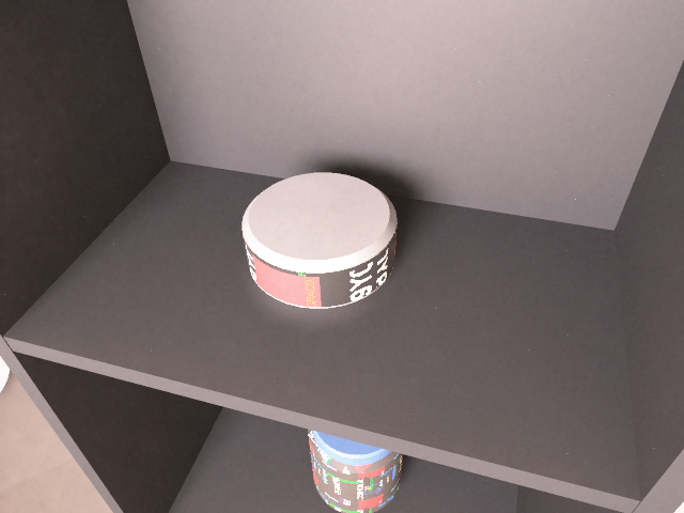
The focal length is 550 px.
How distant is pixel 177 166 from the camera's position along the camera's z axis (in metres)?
0.40

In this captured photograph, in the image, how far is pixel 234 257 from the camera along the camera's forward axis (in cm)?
32.6

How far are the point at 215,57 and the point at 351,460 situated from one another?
31.1 cm

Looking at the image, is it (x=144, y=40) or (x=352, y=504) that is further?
(x=352, y=504)

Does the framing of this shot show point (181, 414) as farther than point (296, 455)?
No

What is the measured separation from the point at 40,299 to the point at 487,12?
0.28m

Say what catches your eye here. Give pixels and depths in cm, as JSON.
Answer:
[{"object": "can", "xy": [320, 239], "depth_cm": 28.2}]

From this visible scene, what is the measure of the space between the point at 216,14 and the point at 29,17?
98mm

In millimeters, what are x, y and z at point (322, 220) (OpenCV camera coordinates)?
(-11, -19, 294)

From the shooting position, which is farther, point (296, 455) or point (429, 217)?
point (296, 455)

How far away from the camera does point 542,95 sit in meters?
0.29

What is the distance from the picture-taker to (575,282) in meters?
0.30

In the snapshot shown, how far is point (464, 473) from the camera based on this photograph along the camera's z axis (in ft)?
1.73

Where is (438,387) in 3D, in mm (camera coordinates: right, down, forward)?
(45, 61, 256)

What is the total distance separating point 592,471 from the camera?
0.23 meters

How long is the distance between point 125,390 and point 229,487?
7.02 inches

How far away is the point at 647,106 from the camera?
28.3cm

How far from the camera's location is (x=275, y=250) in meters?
0.28
